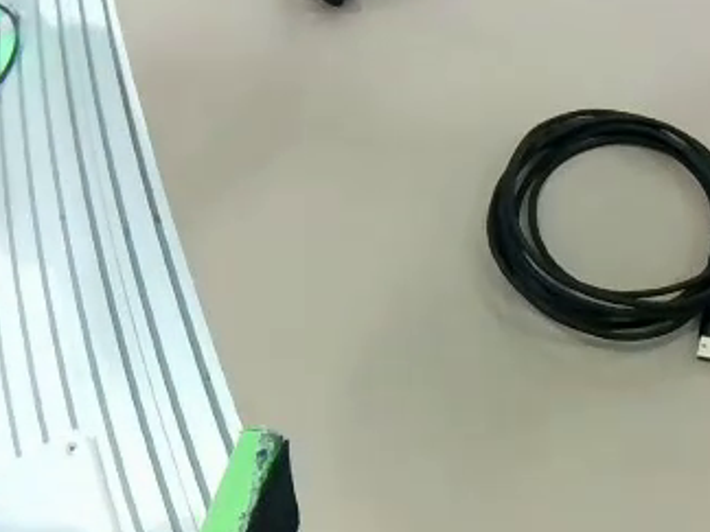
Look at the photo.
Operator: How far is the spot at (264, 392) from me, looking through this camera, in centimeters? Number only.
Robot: 43.5
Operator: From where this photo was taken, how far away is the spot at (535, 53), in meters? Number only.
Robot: 0.517
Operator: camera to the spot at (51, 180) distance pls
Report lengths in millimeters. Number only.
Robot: 759
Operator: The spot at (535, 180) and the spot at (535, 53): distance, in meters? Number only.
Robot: 0.112
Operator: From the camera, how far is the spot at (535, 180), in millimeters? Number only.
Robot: 459
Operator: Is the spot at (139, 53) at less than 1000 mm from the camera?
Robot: Yep.
